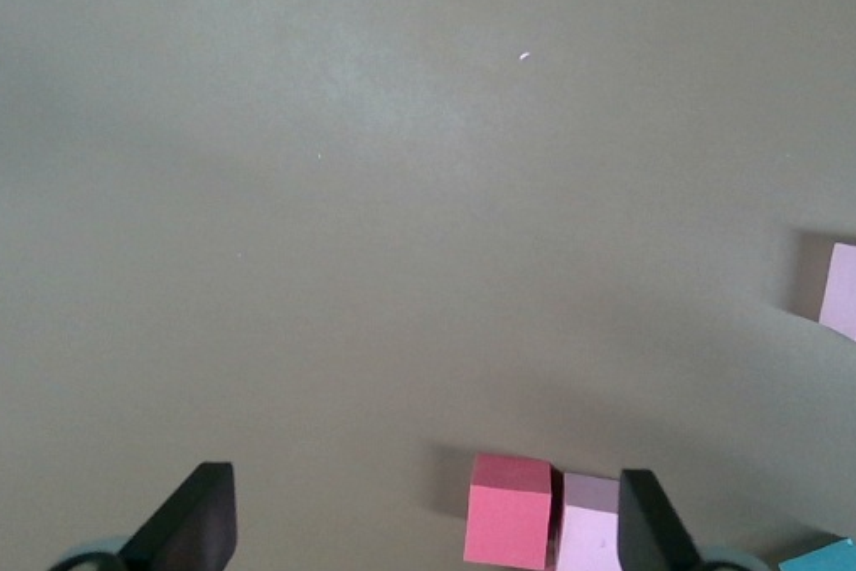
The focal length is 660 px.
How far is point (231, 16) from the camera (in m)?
0.526
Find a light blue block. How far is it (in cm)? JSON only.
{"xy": [836, 568], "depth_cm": 48.7}
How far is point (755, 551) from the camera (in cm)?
52.0
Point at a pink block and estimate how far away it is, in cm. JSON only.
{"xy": [509, 501], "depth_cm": 47.6}
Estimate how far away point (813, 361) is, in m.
0.502
